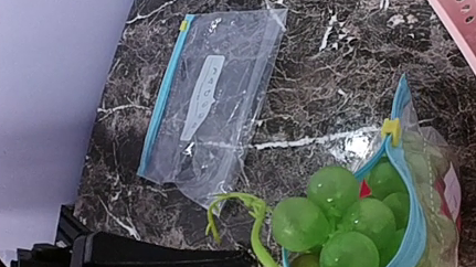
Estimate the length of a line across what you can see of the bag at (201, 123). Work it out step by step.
Actual size ~ 22.0 cm
Endpoints: (180, 189), (238, 12)
Size in pixels = sqrt((238 - 180)**2 + (189 - 12)**2) = 186 px
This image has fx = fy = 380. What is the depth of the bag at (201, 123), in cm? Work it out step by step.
Distance = focal length * actual size / size in pixels = 380 * 22.0 / 186 = 44.9 cm
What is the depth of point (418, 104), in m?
0.30
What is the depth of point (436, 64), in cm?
29.7
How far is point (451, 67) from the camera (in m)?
0.29
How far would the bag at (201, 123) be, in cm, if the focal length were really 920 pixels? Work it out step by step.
Distance = focal length * actual size / size in pixels = 920 * 22.0 / 186 = 108.8 cm
